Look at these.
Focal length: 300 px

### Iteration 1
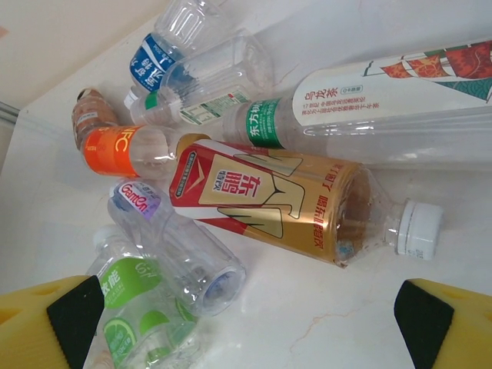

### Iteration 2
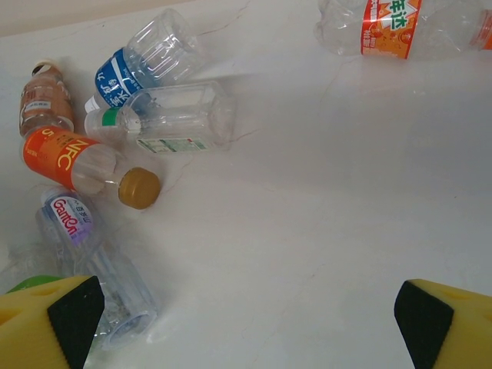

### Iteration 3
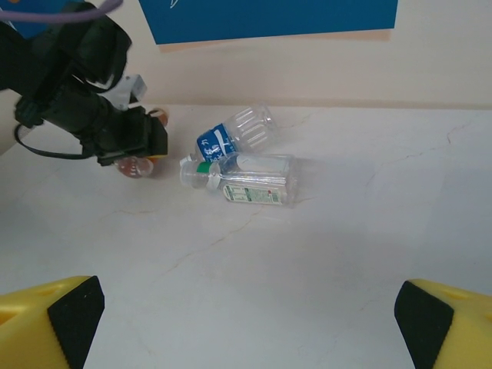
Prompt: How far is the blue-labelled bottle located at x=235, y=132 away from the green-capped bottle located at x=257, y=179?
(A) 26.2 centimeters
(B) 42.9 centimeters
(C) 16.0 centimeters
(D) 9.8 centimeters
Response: D

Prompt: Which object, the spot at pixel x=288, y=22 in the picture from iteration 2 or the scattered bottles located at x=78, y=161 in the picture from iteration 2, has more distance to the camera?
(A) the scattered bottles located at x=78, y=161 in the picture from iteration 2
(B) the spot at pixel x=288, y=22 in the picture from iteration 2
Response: B

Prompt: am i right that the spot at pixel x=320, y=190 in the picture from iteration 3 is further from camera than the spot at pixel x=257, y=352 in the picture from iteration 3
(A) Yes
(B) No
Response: A

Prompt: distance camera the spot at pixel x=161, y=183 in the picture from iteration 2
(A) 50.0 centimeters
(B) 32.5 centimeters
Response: B

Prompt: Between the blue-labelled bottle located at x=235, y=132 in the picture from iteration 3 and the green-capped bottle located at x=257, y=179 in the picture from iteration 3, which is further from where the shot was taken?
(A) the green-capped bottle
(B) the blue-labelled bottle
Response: B

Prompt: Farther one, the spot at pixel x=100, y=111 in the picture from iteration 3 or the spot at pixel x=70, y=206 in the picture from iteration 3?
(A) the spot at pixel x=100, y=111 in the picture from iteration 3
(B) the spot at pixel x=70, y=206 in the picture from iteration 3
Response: B

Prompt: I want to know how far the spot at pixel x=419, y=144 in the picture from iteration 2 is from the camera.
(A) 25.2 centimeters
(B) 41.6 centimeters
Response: A

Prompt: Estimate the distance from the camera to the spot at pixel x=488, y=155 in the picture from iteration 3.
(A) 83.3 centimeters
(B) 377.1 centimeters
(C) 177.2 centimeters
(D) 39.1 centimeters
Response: D

